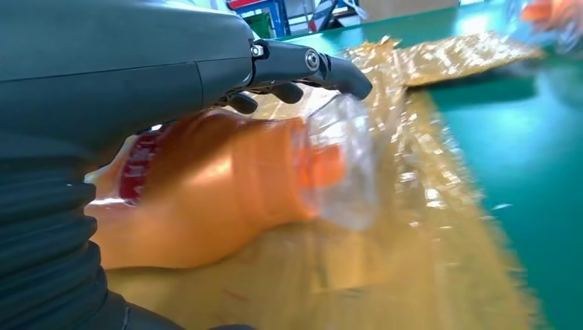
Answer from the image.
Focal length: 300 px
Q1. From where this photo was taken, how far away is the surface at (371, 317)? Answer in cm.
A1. 12.2 cm

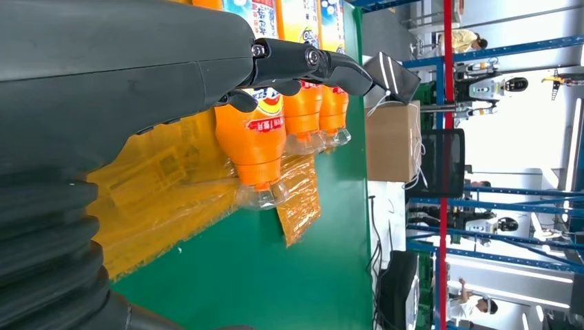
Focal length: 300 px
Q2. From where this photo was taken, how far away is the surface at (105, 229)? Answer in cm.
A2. 23.1 cm

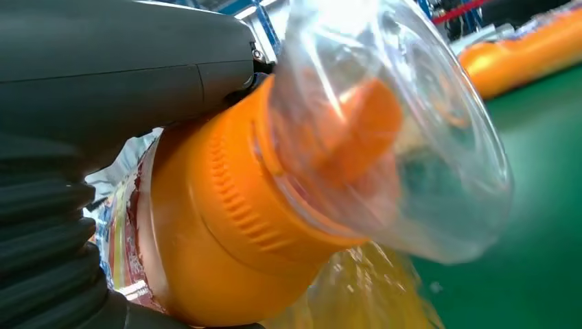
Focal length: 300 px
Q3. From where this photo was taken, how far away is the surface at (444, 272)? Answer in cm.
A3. 15.9 cm

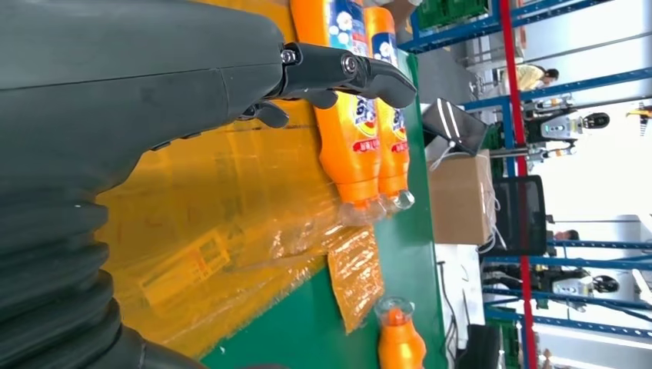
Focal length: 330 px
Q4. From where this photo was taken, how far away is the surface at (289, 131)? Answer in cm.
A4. 36.3 cm

